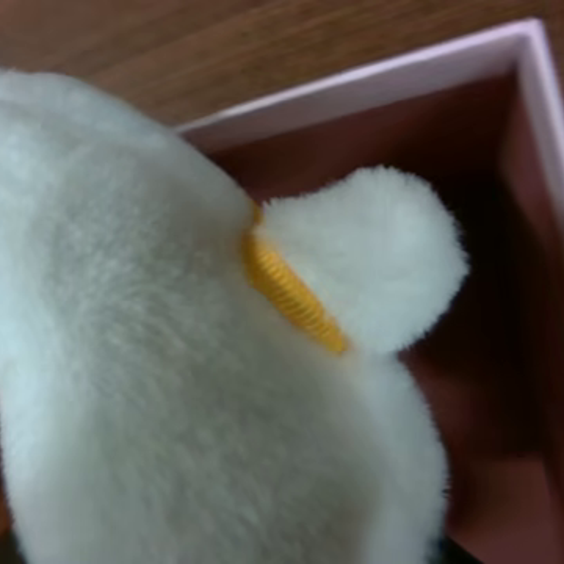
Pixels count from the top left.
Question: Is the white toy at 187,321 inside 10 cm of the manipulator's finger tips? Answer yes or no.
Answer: Yes.

